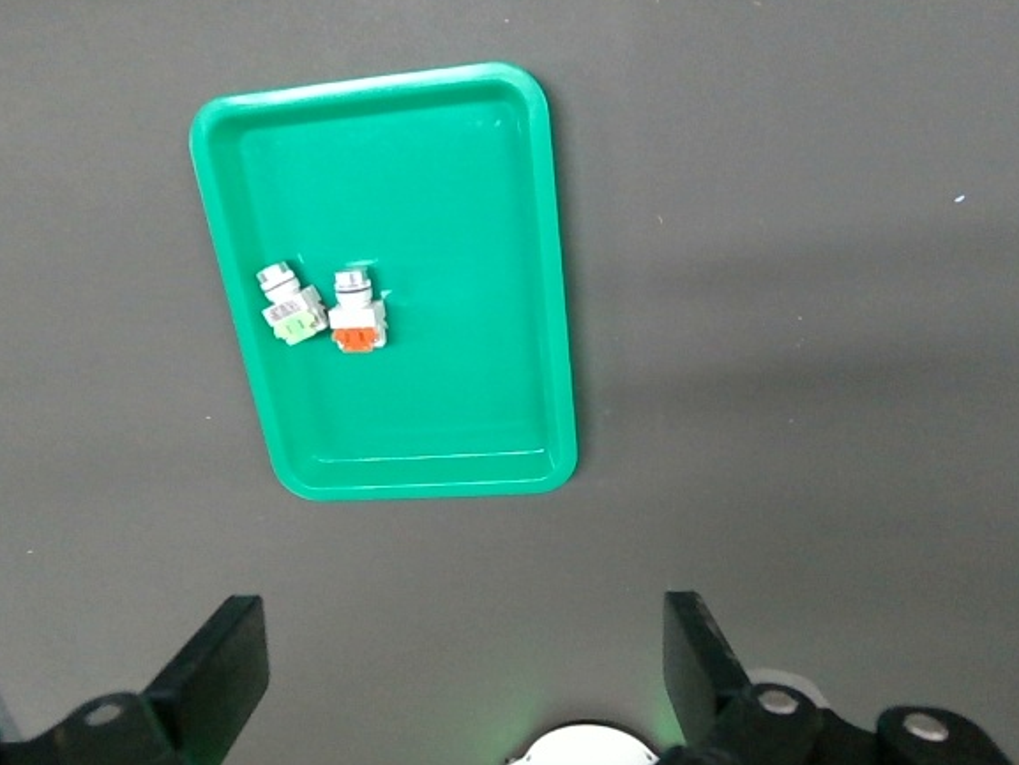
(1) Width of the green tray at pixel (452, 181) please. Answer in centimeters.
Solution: Approx. 26.5 cm
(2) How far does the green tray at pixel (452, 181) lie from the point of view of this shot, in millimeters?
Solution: Approx. 512 mm
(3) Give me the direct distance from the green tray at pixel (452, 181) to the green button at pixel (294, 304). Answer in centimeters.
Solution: Approx. 15.8 cm
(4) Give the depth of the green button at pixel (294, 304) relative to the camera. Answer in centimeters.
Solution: Approx. 53.9 cm
